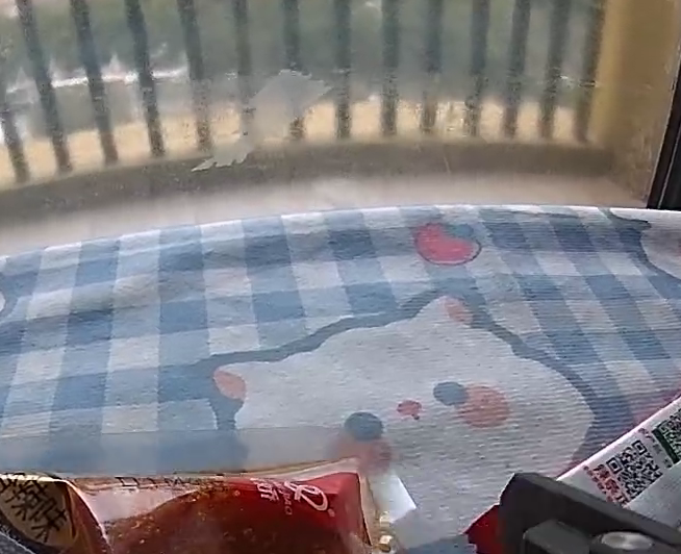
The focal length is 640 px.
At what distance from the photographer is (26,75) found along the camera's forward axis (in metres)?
0.377

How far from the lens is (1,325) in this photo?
0.612 feet

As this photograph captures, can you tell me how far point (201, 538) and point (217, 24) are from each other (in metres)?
0.370

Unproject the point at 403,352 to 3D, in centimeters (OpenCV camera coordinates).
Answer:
(1.8, 2.1, 18.2)

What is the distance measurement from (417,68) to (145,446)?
1.185ft

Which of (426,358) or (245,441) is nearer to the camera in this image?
(245,441)

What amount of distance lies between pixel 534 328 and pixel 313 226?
0.281 ft

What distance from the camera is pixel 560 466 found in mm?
152

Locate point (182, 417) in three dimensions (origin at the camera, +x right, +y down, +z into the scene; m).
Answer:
(-0.040, 0.036, 0.158)

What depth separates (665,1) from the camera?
1.398 ft

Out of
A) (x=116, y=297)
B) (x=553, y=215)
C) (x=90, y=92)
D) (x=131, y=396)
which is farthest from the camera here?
(x=90, y=92)

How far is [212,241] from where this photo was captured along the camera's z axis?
0.734ft

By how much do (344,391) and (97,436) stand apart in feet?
0.216

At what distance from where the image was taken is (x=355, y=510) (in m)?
0.124

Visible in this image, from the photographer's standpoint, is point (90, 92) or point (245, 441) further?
point (90, 92)

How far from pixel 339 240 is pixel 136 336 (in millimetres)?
80

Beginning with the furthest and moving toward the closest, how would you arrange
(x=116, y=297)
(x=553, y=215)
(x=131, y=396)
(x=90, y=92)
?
(x=90, y=92) → (x=553, y=215) → (x=116, y=297) → (x=131, y=396)

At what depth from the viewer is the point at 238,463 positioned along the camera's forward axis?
147mm

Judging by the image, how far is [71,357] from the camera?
0.574ft

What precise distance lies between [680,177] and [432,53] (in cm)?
23.3

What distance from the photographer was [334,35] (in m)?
0.413

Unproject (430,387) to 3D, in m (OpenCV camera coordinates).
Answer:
(0.025, 0.029, 0.171)

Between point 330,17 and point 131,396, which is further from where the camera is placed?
point 330,17
